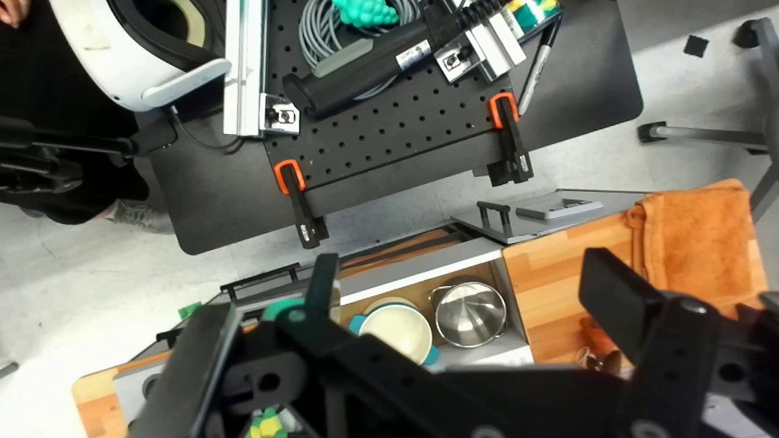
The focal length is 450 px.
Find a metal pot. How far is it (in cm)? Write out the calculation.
Location: (469, 305)
Edges: (462, 277), (477, 346)
Span in pixels = sqrt((477 - 462)**2 + (346 - 277)**2) = 71 px
Physical span ~ 12.3 cm
Distance from the camera = focal length * physical span / span in pixels = 450 * 12.3 / 71 = 78.0 cm
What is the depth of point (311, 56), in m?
0.534
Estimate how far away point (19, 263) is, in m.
1.271
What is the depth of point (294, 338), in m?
0.104
